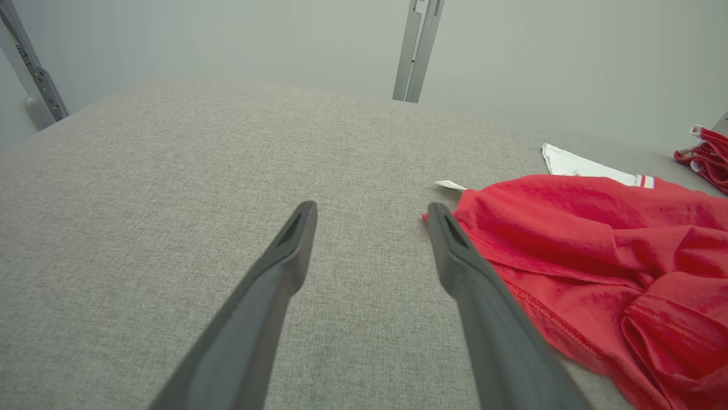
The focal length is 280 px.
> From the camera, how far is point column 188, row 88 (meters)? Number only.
0.391
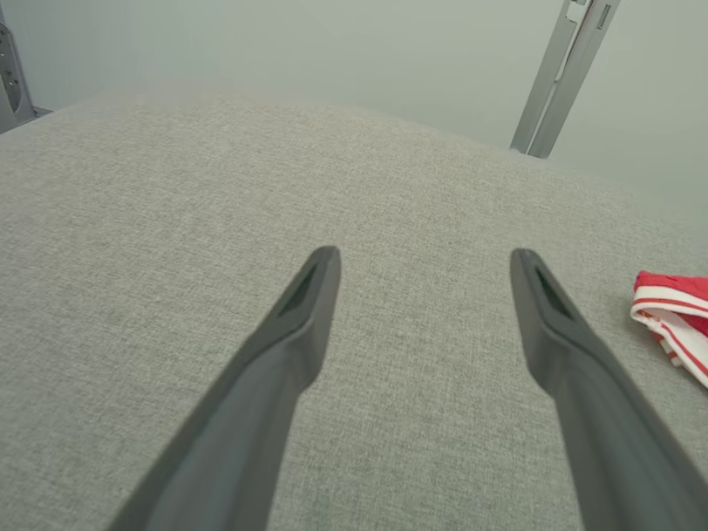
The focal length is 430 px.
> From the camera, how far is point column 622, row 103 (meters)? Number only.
0.634
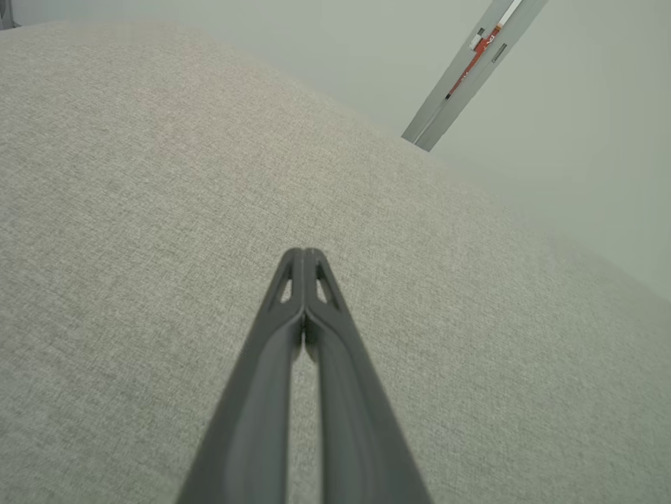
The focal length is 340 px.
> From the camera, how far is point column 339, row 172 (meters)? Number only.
0.295
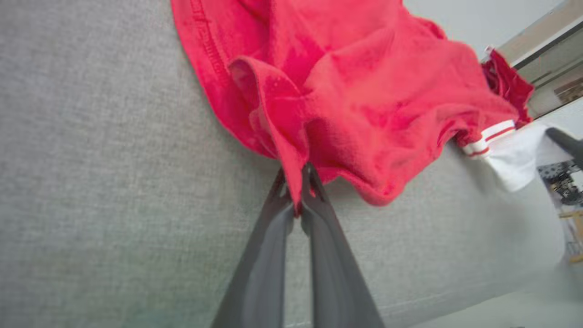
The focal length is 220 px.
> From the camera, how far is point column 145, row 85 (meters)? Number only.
0.104
